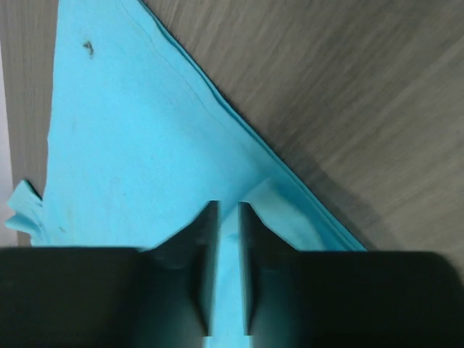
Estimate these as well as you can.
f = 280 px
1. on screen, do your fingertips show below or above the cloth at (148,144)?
In the image, the fingertips are below the cloth at (148,144).
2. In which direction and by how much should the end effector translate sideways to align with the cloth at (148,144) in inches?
With respect to the gripper tips, the lateral displacement of the cloth is 2.6 in left.
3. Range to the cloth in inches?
The camera is separated from the cloth by 9.0 in.
